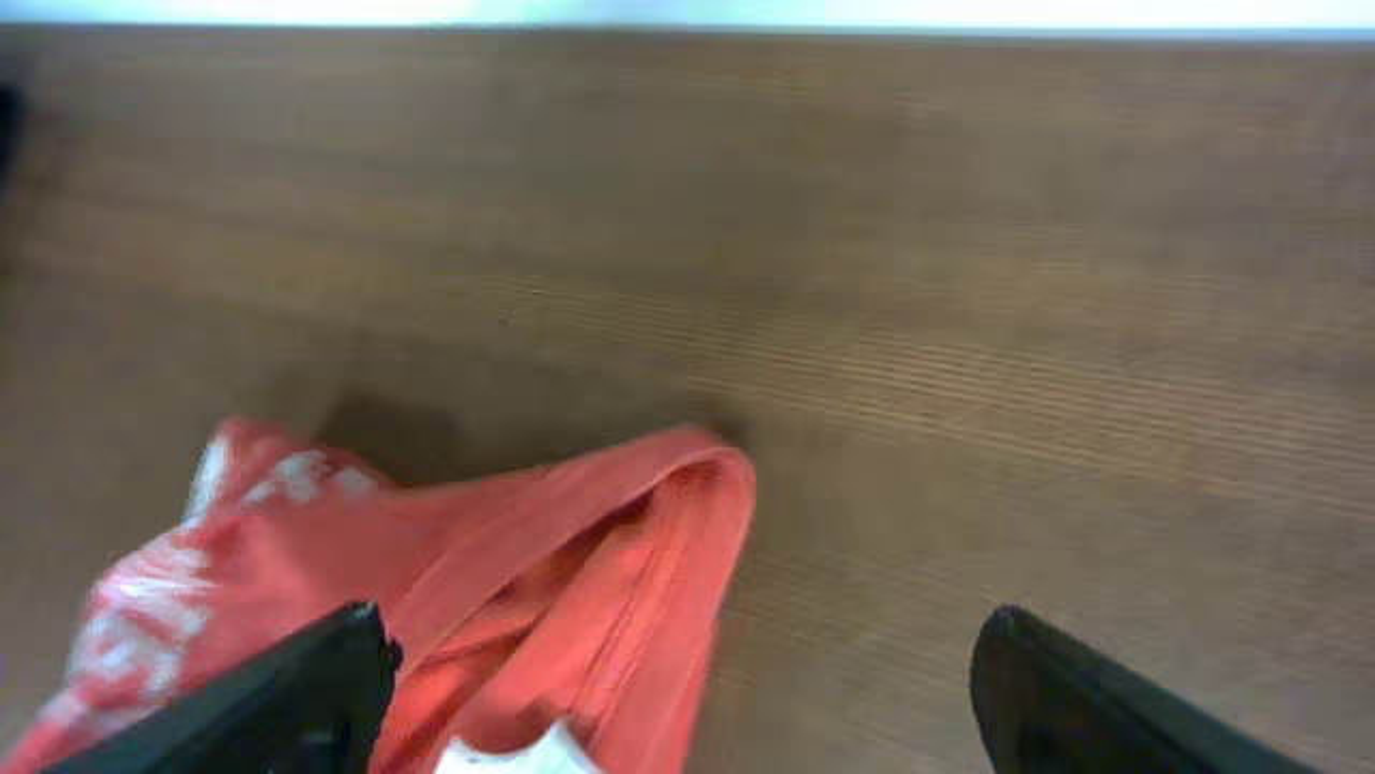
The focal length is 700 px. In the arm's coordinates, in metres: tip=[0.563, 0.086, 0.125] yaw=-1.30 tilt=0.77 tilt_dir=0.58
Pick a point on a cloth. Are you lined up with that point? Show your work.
Cloth: pixel (542, 572)
Spot straight below the gripper: (799, 616)
Gap right in the image ≈ -0.072 m
Gap up in the image ≈ 0.012 m
Image right, in the arm's axes = (cos(yaw), sin(yaw)) = (cos(-1.30), sin(-1.30)) = (0.267, -0.964)
Image up, in the arm's axes = (-sin(yaw), cos(yaw)) = (0.964, 0.267)
Move = gap right × image right + gap up × image up = -0.072 × (0.267, -0.964) + 0.012 × (0.964, 0.267) = (-0.008, 0.073) m
Target = tip + move = (0.563, 0.086) + (-0.008, 0.073) = (0.555, 0.159) m
Length of the move = √((-0.008)² + 0.073²) = 0.073 m
Lined up (within 0.02 m)? 0.073 ≥ 0.02, so no
